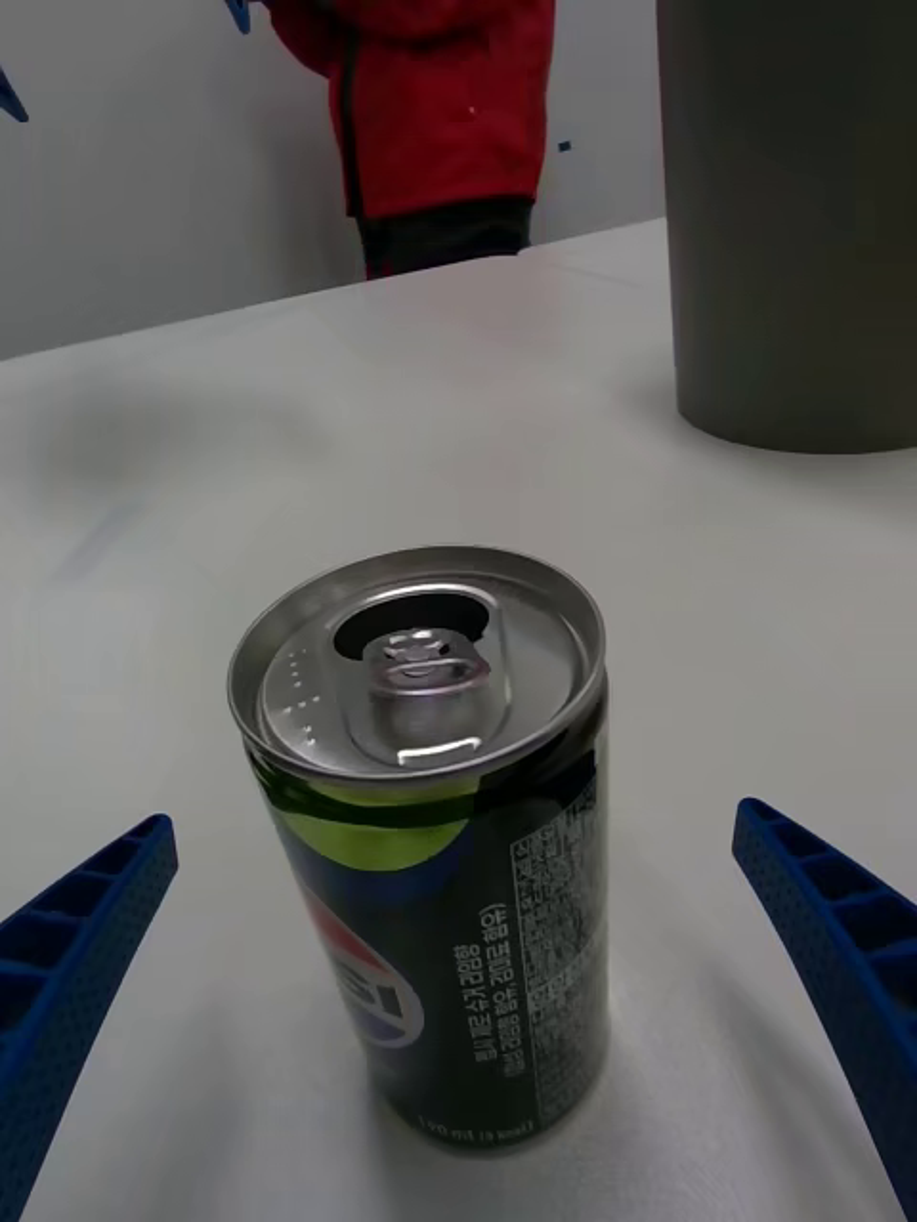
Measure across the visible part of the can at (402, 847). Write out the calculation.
Physical size ~ 4.5 cm
Opposite edges: (285, 847), (604, 847)
Apparent size = 604 - 285 = 319 px
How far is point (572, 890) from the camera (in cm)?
10.3
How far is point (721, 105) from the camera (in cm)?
30.8
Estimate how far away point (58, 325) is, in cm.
143.4
